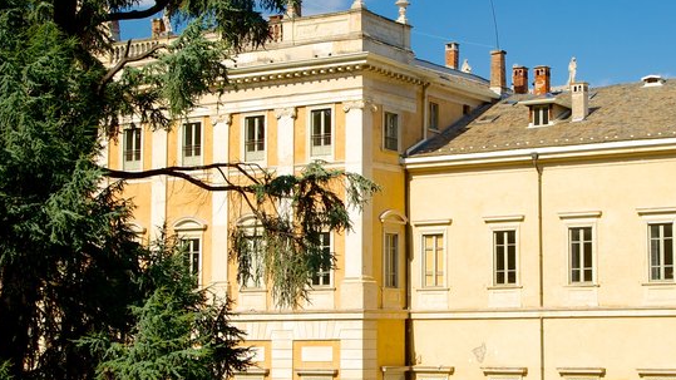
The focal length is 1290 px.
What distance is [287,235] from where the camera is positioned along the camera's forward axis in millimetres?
23760

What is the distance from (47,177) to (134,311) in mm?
2560

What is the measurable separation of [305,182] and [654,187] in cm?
1344

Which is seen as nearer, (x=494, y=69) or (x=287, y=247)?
(x=287, y=247)

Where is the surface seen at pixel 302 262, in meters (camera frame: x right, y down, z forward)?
(-0.63, 1.32, 23.63)

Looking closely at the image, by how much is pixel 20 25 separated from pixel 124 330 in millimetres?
5475

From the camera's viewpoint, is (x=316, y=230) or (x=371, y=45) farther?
(x=371, y=45)

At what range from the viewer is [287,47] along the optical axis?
3781cm

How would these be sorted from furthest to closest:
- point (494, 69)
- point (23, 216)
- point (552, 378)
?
point (494, 69), point (552, 378), point (23, 216)

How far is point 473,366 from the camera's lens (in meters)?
36.3

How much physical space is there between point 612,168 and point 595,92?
5073mm

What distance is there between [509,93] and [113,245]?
2602 centimetres

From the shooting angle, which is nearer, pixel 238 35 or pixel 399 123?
pixel 238 35

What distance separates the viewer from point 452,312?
36.8 metres

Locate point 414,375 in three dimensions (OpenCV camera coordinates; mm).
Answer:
(2209, 5363, 37247)

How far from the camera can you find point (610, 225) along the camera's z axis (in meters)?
34.4

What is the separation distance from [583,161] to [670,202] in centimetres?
270

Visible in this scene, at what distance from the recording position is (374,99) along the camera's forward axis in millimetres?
36849

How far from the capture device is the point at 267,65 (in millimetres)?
37419

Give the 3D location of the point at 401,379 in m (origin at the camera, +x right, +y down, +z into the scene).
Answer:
(1.85, 5.46, 37.22)

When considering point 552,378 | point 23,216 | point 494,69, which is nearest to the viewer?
point 23,216

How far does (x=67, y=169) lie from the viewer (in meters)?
21.1

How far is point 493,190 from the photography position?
3654cm
